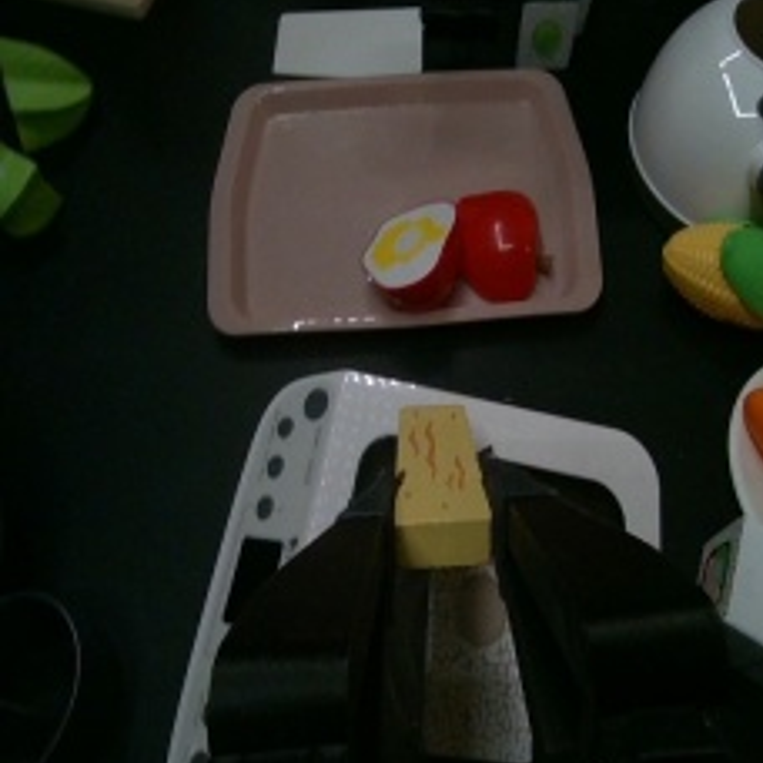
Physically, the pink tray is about 8.9 inches in length.
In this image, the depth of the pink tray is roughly 13.0 inches.
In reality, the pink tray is 5.8 inches wide.
